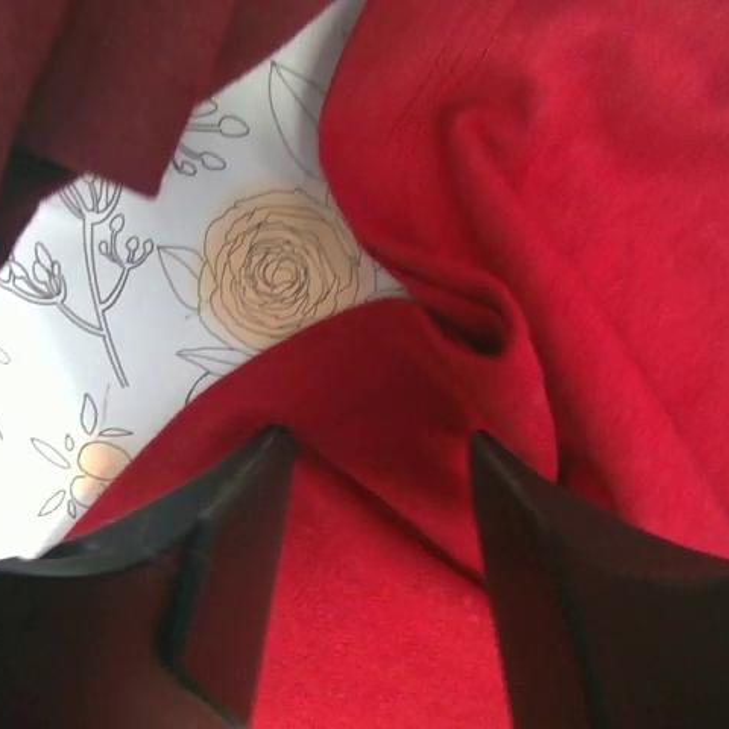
What's the camera's distance to the red cloth at (32, 94)? Use a full sentence.

By my estimate, the red cloth at (32, 94) is 61 mm from the camera.

If I wanted my jaws lined up with the red cloth at (32, 94), how far would I slide sideways? Use a full sentence.

With respect to the gripper tips, the lateral displacement of the red cloth at (32, 94) is 35 mm left.

